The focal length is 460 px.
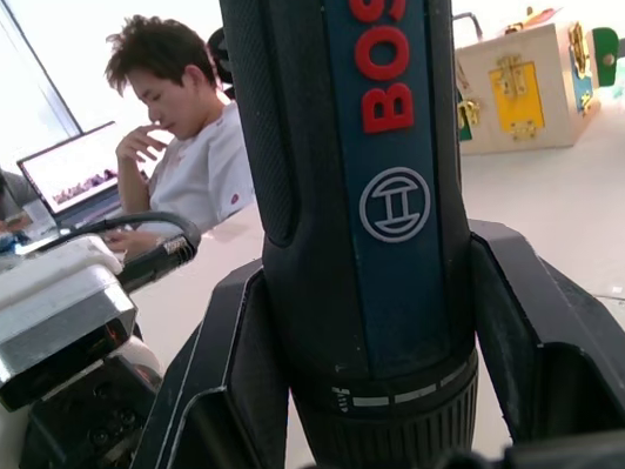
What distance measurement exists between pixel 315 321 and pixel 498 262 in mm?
30

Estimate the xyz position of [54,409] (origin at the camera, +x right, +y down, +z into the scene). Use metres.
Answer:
(-0.080, 0.054, 0.143)

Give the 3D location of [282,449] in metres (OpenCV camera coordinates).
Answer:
(-0.005, 0.036, 0.077)

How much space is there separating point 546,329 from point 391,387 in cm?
2.9

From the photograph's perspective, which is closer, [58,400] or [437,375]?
[437,375]

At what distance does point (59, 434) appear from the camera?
5.48 inches

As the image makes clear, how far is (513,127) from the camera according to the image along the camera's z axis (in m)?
0.52

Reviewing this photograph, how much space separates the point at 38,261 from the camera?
12.1cm

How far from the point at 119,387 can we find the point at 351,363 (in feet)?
0.36

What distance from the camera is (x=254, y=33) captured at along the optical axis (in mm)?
63

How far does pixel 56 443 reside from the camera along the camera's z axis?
138 millimetres

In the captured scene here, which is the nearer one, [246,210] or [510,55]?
[510,55]

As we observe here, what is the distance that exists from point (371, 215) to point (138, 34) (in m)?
1.04

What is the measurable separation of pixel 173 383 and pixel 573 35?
0.56 metres

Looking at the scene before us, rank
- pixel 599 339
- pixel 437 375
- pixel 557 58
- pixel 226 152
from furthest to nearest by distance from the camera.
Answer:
1. pixel 226 152
2. pixel 557 58
3. pixel 437 375
4. pixel 599 339

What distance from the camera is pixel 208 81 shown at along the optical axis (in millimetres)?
1008

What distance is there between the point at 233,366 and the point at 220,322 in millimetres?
10

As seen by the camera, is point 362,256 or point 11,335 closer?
point 362,256

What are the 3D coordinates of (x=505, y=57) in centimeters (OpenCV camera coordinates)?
(20.8, -19.1, 48.4)

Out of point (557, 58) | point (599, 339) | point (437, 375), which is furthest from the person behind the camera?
point (557, 58)

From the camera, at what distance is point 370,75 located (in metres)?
0.06

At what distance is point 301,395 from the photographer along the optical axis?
0.280 ft

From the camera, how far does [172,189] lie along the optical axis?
3.278ft
